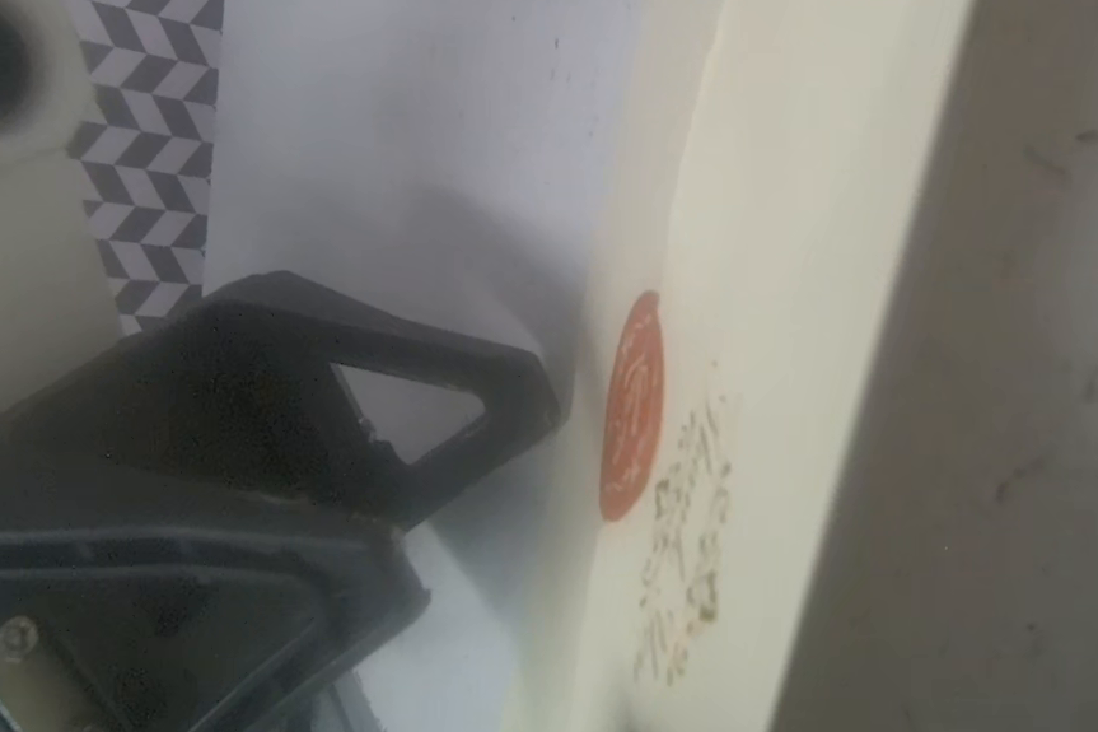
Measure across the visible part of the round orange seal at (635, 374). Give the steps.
Physical size ≈ 2.9 cm
Edge pixels: (625, 513), (642, 292)
Size in the image = √((642 − 625)² + (513 − 292)²) = 222 px
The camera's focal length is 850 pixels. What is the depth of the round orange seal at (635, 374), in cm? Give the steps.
Depth = focal length × physical size ÷ size in the image = 850 × 2.9 ÷ 222 = 11.1 cm
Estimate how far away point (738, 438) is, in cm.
7.9
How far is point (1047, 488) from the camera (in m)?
0.08
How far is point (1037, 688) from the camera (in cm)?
8.4
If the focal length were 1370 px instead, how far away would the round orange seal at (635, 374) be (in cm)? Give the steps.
Depth = focal length × physical size ÷ size in the image = 1370 × 2.9 ÷ 222 = 17.9 cm
